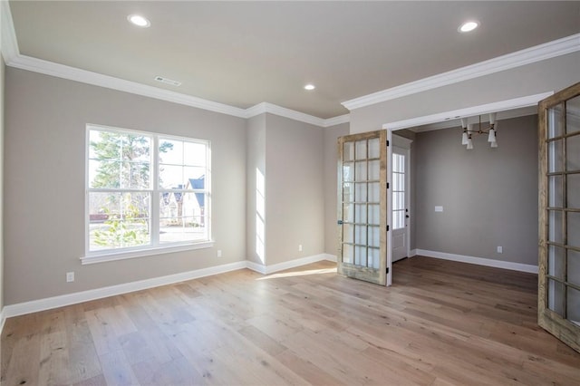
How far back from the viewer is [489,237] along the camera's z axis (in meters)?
5.54

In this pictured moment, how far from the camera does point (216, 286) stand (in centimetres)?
433

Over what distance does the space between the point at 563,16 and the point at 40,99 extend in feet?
18.0

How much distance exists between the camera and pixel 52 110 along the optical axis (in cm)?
352

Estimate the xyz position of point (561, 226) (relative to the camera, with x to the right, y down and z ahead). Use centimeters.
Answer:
(264, 33, 280)

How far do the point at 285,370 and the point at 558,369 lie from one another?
2.15 metres

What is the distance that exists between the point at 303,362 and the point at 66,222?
10.9ft

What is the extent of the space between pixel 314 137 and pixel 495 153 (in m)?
3.48

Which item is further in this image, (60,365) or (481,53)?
(481,53)

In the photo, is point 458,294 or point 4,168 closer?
point 4,168

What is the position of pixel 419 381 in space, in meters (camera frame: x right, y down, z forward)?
(0.96, 1.39, 2.13)

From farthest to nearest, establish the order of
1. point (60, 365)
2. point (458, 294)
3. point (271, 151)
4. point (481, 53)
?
1. point (271, 151)
2. point (458, 294)
3. point (481, 53)
4. point (60, 365)

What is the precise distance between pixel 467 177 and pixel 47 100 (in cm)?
699

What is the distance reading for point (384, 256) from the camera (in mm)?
4293

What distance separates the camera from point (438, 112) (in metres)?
3.83

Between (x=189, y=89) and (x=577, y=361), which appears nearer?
(x=577, y=361)

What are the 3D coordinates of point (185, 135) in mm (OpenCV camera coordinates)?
(-1701, -935, 4676)

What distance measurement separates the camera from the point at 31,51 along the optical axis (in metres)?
3.16

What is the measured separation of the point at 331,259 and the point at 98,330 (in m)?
4.21

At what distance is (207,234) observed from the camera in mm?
5004

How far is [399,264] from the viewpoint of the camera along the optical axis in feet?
18.8

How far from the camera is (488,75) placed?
3.43 meters

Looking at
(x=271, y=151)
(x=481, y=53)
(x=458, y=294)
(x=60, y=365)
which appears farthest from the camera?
(x=271, y=151)
